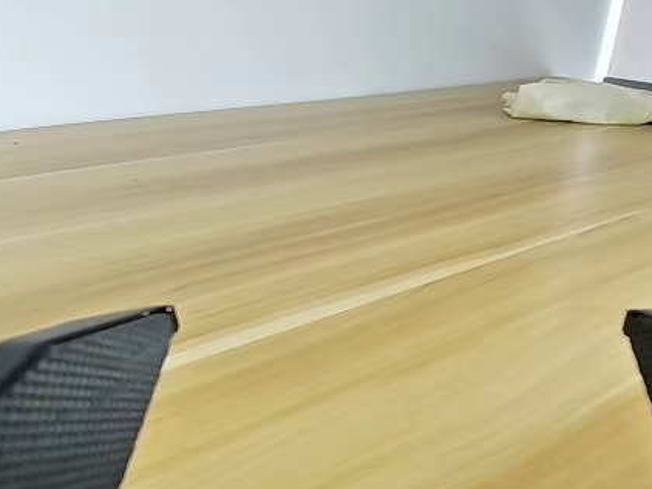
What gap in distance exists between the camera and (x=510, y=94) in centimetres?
63.0

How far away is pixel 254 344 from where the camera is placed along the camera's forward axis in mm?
242

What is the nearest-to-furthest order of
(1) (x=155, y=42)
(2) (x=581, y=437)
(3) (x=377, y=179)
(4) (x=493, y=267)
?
1. (2) (x=581, y=437)
2. (4) (x=493, y=267)
3. (3) (x=377, y=179)
4. (1) (x=155, y=42)

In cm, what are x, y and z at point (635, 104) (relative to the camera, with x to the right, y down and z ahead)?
(39.9, -18.3, 56.6)

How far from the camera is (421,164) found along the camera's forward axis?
468mm

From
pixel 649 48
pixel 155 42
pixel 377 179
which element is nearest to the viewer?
pixel 377 179

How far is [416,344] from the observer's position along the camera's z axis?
233 millimetres

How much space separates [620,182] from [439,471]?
360 mm

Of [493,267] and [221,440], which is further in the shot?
[493,267]

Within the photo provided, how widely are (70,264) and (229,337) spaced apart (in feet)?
0.449

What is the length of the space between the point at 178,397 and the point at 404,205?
0.234 meters

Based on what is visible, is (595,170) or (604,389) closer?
(604,389)

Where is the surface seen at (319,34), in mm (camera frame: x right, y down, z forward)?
(-7, -279, 645)

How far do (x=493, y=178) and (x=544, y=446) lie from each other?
29.9cm

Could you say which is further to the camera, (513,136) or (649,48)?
(649,48)

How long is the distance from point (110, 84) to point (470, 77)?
52.0 cm

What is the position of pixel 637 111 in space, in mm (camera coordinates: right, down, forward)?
(400, -172, 563)

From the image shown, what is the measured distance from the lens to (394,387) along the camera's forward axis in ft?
0.685

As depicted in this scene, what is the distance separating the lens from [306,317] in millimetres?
259

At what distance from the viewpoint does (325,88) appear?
0.694 m

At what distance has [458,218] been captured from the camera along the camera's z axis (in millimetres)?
359

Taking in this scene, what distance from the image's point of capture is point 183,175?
1.507 ft

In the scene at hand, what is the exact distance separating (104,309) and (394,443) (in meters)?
0.181
